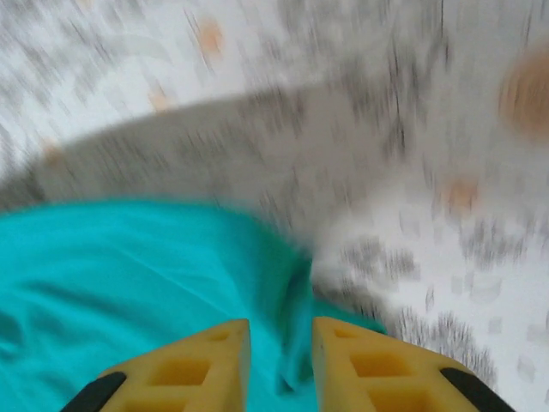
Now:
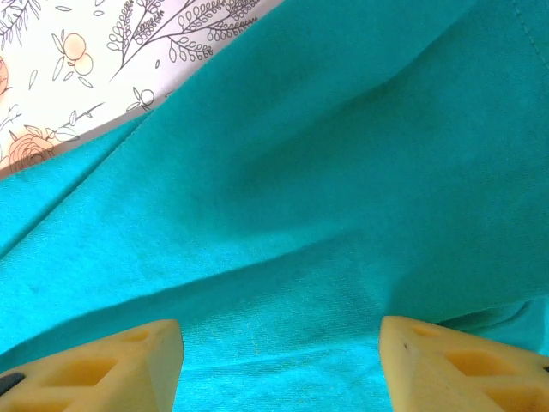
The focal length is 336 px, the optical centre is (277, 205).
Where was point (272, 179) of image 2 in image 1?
out of view
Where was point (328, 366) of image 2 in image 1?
out of view
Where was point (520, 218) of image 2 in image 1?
out of view
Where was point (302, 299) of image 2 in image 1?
out of view
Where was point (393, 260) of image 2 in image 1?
out of view
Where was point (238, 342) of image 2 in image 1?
out of view
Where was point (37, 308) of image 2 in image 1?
out of view
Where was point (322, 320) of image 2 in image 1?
out of view
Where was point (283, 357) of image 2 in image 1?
out of view
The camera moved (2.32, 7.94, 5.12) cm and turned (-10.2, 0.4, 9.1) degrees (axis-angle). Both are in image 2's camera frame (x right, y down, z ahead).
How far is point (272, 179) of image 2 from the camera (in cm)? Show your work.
Match in image 1: out of view, so can't triangulate
Estimated depth ≈ 10.4 cm
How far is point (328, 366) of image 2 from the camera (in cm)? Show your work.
Match in image 1: out of view, so can't triangulate
Estimated depth ≈ 11.1 cm
